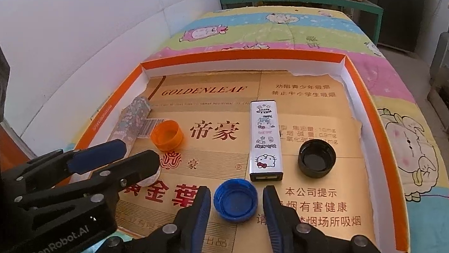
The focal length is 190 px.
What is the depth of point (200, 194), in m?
0.110
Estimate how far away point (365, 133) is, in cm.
15.2
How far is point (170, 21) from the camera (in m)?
0.447
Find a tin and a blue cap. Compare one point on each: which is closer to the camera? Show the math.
Tin: pixel (266, 141), depth: about 15.4 cm
Blue cap: pixel (235, 203), depth: about 13.2 cm
Comparison: 13.2 < 15.4
Answer: blue cap
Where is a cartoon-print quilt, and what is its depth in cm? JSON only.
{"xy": [303, 27], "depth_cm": 36.3}
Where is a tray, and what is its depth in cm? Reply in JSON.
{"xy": [386, 173], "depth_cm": 11.2}
